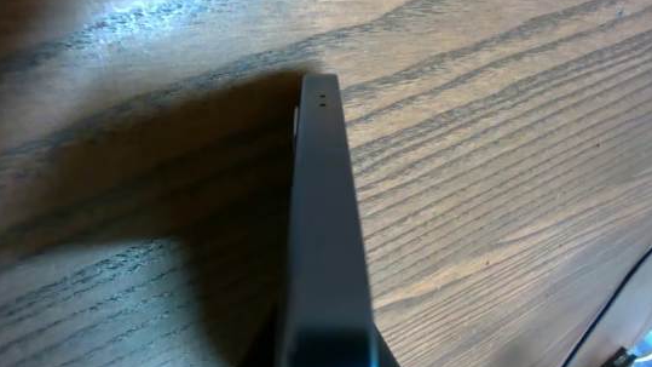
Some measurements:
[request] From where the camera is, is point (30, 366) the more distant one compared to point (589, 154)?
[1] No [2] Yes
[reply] [1]
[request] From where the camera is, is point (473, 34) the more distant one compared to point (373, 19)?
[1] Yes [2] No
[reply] [1]
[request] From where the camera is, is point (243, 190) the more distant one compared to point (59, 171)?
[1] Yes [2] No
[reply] [1]
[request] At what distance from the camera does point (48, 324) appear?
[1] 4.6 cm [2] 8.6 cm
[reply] [2]
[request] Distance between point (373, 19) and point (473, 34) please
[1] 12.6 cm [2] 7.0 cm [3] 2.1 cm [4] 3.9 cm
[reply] [4]
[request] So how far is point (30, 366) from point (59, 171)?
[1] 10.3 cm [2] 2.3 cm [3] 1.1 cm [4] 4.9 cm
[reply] [4]
